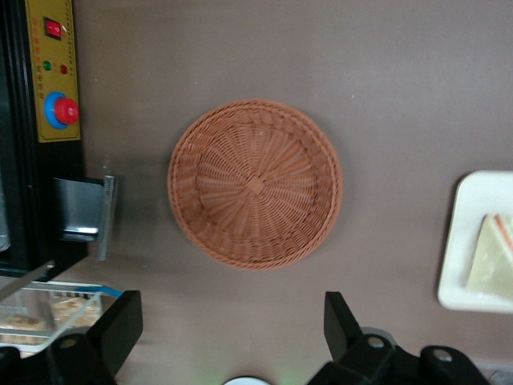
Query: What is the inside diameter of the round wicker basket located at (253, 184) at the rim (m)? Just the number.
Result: 0.27
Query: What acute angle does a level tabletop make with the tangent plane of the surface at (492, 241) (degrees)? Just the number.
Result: 1
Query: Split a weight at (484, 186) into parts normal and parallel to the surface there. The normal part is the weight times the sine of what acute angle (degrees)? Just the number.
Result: 89
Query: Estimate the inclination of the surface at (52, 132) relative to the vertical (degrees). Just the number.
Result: 3
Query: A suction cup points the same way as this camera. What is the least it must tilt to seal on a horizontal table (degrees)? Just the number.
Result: 16
